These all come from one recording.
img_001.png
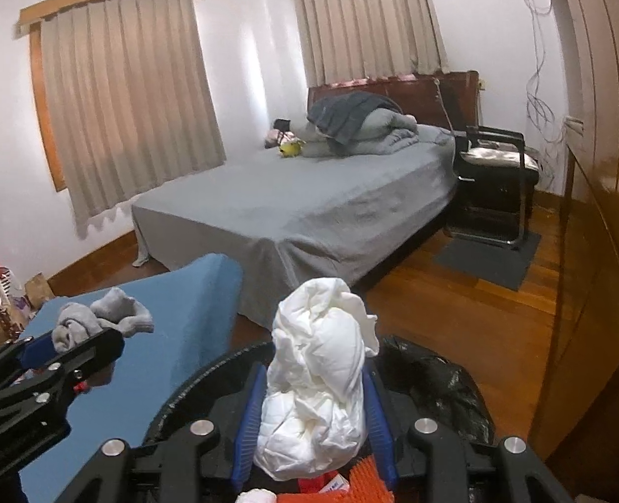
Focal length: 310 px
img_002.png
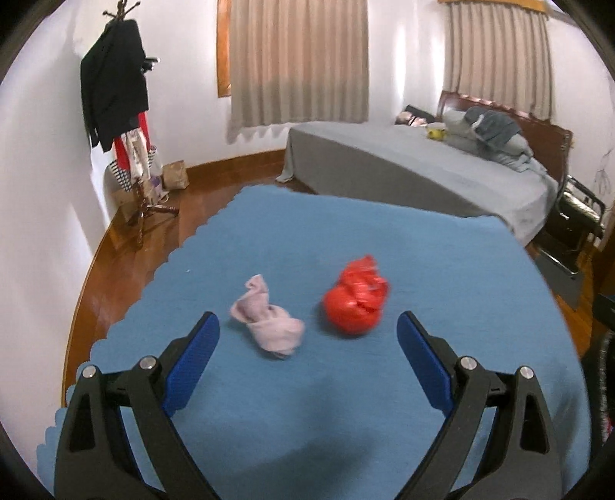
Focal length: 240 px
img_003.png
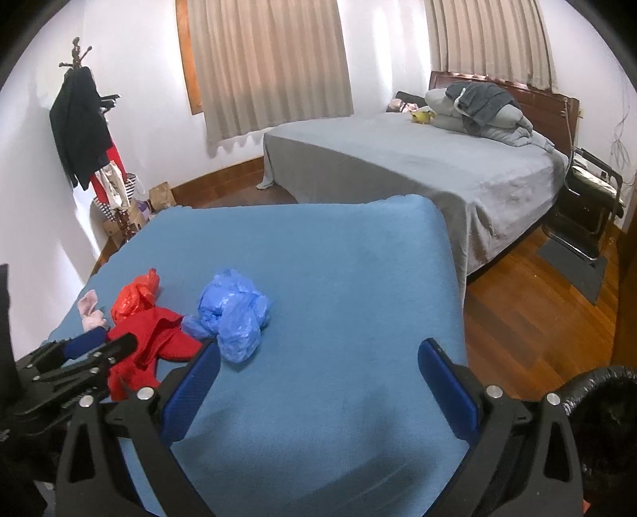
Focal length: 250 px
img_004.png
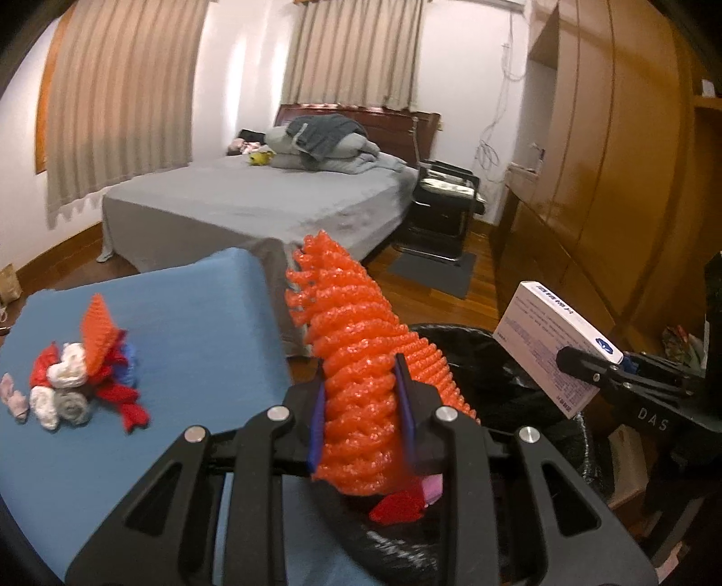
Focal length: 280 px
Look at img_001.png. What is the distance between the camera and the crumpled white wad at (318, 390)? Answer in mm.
100 mm.

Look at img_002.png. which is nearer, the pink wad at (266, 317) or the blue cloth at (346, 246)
The pink wad.

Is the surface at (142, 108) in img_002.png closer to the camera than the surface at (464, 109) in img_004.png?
Yes.

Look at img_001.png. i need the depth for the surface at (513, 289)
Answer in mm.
1165 mm.

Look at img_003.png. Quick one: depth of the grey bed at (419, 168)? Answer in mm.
668 mm.

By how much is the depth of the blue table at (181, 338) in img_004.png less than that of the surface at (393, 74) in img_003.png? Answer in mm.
2000 mm.

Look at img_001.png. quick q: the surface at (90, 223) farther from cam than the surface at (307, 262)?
Yes.

